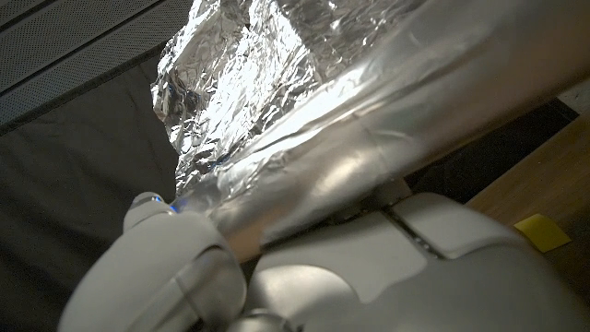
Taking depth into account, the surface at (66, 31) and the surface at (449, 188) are 186 cm apart.
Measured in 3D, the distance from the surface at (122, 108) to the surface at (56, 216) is 30 cm.
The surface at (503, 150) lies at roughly 51 cm from the camera.
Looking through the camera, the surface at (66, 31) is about 111 cm away.
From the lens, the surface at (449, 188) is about 50 cm away.
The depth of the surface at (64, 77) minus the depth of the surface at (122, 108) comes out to 50 cm.
